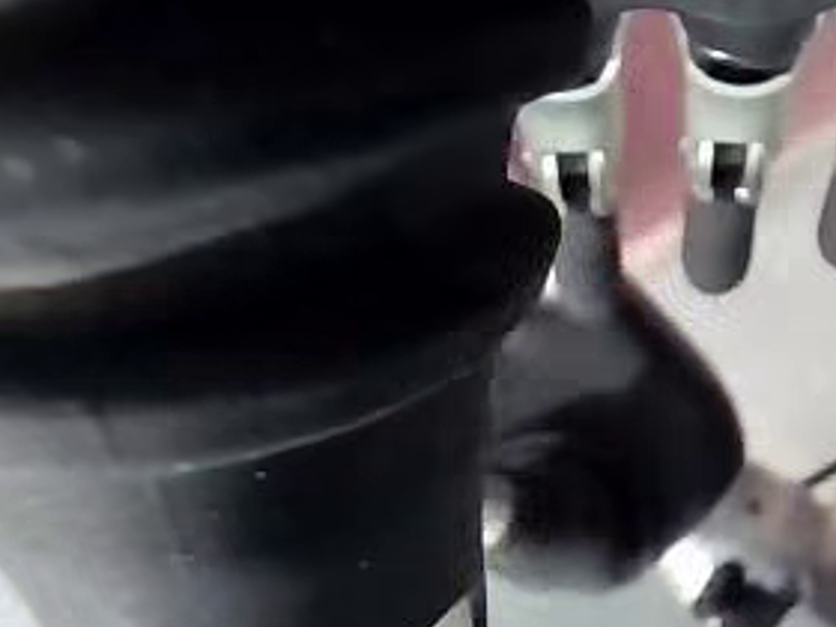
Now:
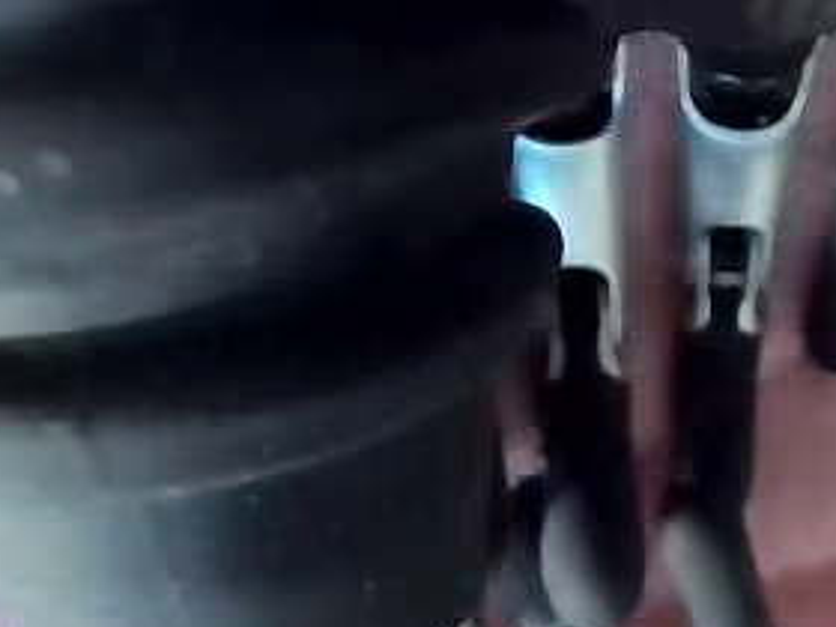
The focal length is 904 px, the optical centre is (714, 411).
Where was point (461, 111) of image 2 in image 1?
on the gripper
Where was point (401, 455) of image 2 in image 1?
on the gripper
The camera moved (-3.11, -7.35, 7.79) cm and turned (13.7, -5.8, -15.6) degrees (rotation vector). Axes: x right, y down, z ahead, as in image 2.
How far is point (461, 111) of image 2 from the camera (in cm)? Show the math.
Same point in image 1: it moves with the camera, so can't triangulate
Depth ≈ 5.7 cm
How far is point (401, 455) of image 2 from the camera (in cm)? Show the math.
Same point in image 1: it moves with the camera, so can't triangulate
Depth ≈ 6.1 cm
